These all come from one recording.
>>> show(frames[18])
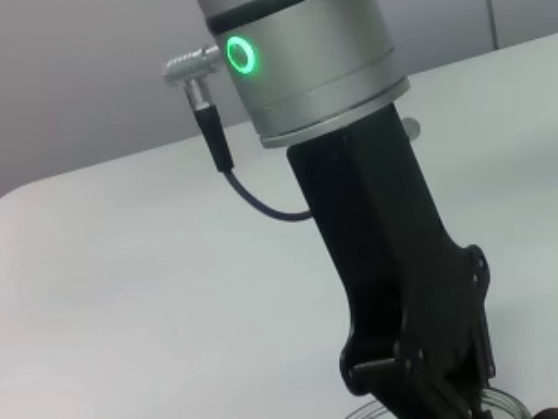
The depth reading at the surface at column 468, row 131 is 64.6 cm.
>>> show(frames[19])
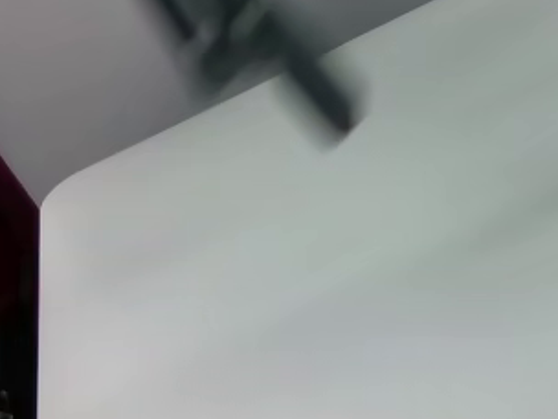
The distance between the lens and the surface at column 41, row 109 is 82.2 cm.
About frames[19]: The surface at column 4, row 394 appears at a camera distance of 95.4 cm.
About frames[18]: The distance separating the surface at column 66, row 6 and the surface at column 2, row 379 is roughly 27.8 cm.
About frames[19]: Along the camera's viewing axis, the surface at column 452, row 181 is 57.4 cm out.
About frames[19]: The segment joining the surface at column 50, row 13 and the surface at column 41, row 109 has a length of 7.4 cm.
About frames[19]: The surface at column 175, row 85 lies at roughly 81.9 cm from the camera.
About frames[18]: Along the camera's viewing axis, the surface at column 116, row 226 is 65.9 cm out.
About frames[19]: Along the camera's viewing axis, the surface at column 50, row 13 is 78.3 cm out.
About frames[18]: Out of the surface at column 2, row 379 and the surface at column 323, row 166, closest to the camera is the surface at column 323, row 166.
